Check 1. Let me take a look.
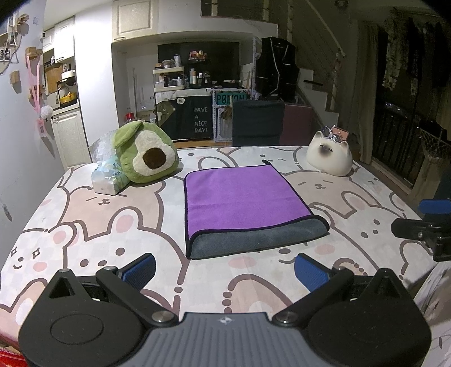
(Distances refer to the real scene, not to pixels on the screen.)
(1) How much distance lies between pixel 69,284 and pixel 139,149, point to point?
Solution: 538 millimeters
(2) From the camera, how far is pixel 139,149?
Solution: 545 millimeters
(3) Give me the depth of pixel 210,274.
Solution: 348 millimeters
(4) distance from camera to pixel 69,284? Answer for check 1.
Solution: 73 millimeters
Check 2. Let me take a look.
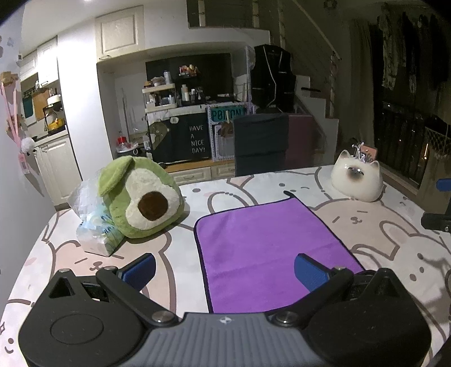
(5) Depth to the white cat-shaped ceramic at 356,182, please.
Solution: 519 millimeters
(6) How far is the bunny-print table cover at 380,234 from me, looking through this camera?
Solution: 407 millimeters
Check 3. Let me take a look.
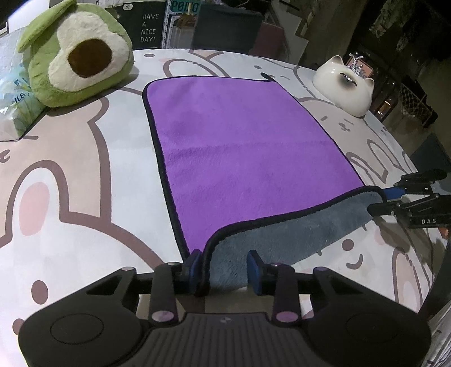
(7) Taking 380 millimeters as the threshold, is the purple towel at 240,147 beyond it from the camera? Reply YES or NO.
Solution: NO
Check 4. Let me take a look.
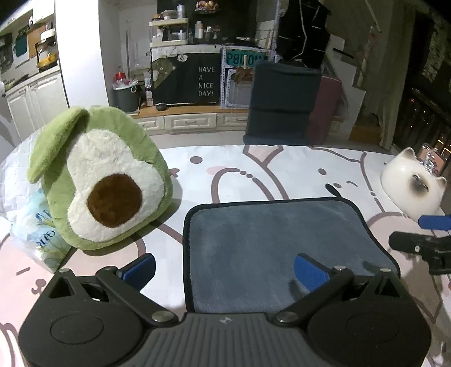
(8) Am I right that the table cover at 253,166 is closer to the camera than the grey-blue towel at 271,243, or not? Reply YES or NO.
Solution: NO
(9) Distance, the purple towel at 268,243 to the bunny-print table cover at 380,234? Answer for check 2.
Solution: 292 millimeters
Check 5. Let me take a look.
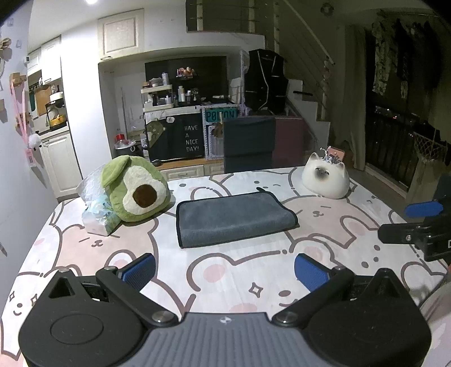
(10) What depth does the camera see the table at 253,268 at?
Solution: 426 millimeters
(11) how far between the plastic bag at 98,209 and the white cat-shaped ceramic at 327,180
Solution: 688 millimeters
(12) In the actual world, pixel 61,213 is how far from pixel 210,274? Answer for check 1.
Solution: 465 millimeters
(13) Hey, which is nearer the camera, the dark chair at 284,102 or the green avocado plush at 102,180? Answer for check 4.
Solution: the green avocado plush
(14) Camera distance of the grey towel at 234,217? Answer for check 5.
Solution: 557 millimeters
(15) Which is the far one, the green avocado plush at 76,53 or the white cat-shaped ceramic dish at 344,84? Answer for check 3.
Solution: the white cat-shaped ceramic dish
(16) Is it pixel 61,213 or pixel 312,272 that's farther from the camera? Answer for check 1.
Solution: pixel 61,213
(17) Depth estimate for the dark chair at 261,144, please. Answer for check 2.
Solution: 1286 millimeters
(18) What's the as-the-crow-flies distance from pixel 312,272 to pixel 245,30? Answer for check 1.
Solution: 2292 millimeters
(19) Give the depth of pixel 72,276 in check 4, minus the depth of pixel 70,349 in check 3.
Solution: 41 millimeters
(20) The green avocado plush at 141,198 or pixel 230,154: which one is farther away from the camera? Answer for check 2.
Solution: pixel 230,154
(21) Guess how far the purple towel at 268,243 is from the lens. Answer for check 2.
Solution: 421 millimeters
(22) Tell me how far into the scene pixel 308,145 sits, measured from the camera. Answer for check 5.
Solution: 2442 millimeters
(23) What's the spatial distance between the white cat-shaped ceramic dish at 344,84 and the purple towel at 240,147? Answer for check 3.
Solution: 398 millimeters
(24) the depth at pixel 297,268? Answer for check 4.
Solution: 136 millimeters
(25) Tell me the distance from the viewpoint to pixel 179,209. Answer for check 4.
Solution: 319 millimeters
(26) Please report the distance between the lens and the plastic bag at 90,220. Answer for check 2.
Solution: 389 millimeters
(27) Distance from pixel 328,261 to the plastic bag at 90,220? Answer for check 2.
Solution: 498 millimeters
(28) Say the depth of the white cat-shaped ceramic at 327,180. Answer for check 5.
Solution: 623 millimeters
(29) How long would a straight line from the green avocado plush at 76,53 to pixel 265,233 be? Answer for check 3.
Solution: 329 millimeters
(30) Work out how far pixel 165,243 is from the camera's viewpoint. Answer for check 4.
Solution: 278 millimeters
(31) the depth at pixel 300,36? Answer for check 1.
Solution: 1650 millimeters
